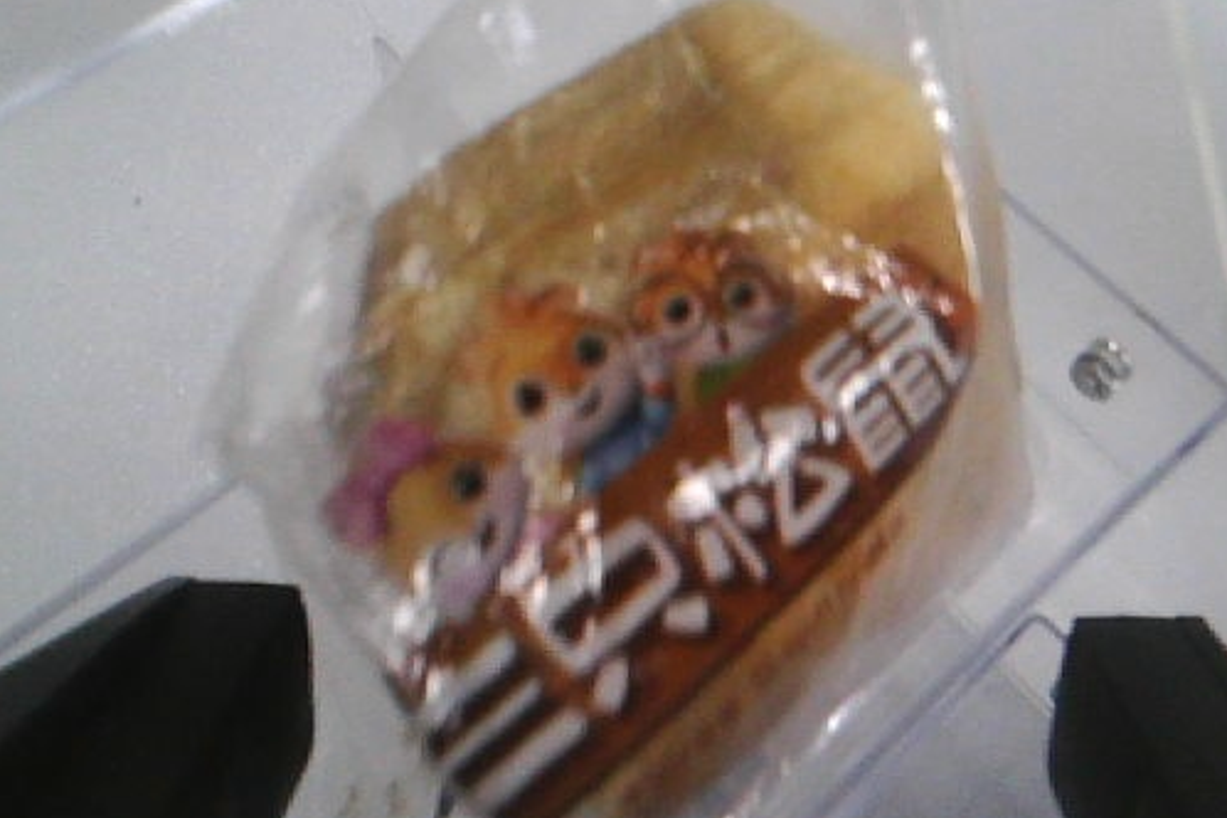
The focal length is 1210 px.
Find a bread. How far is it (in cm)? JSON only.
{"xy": [683, 425], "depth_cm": 11.1}
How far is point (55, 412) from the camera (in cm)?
28.5
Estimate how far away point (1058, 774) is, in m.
0.11
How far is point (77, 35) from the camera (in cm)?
33.8
